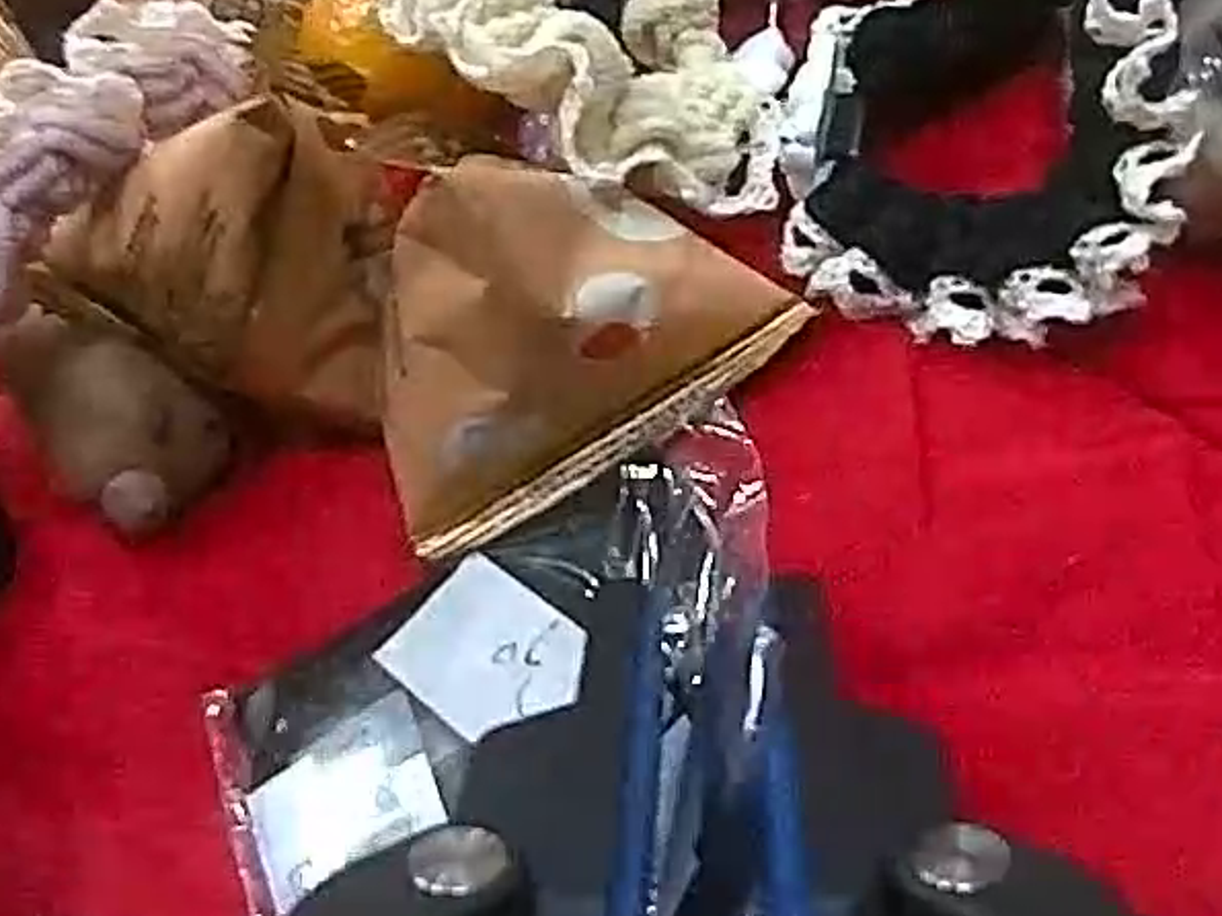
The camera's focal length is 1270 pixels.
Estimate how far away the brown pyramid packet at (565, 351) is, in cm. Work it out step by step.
Physical span ≈ 4.1 cm
Opposite edges: (453, 166), (628, 454)
Span in the image = √((628 − 453)² + (454 − 166)²) = 337 px
Distance = focal length × physical span ÷ span in the image = 1270 × 4.1 ÷ 337 = 15.5 cm
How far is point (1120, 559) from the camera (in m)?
0.129
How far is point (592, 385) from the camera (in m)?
0.149
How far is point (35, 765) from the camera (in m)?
0.144
